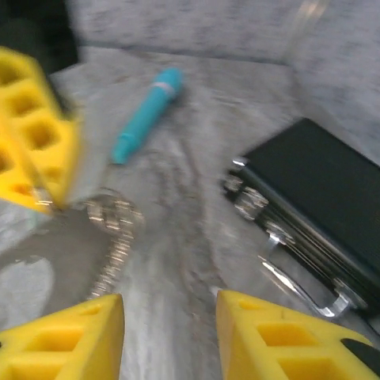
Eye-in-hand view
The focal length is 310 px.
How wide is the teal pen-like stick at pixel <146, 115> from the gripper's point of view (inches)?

1.4 inches

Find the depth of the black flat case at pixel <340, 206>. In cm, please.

36.9 centimeters

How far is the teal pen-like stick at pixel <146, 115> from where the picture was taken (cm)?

45.6 centimeters

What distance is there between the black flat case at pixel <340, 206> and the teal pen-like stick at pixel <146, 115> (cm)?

28.5 centimeters

